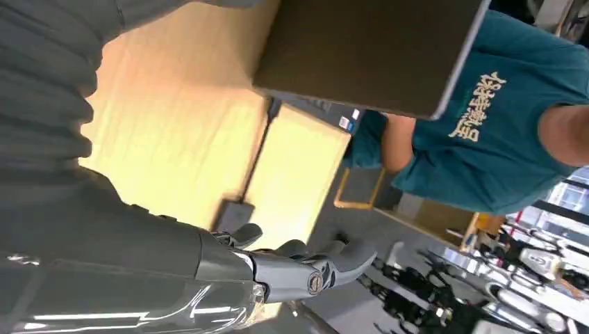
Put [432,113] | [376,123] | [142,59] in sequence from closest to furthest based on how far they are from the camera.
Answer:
[432,113] < [142,59] < [376,123]

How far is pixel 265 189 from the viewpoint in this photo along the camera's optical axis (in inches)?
17.93

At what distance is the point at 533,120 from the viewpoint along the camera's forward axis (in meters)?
0.605

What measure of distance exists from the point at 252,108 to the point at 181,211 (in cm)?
15.5

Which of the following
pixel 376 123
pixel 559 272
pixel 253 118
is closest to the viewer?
pixel 253 118

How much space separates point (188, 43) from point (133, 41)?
0.054 m

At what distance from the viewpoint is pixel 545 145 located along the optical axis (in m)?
0.589

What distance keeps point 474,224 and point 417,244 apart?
199.2 cm

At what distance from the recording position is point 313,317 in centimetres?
194.6

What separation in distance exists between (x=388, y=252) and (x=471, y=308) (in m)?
1.602

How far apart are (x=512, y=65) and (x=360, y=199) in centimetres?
183.9

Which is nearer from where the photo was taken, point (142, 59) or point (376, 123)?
point (142, 59)

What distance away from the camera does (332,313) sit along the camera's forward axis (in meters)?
2.768

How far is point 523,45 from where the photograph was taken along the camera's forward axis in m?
0.627

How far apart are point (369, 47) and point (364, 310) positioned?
3.674 m

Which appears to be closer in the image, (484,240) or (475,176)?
(475,176)

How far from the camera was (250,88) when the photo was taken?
38.0 cm

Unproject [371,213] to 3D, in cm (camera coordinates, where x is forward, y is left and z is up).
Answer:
(265.2, -67.2, -38.6)

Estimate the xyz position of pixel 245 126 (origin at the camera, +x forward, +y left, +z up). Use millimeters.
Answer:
(392, 64, 55)

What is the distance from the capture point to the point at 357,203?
2.393 meters

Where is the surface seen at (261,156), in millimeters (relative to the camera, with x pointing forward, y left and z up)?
(429, 48, 19)

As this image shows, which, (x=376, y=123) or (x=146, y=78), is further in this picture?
(x=376, y=123)

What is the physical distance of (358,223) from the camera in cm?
252.8
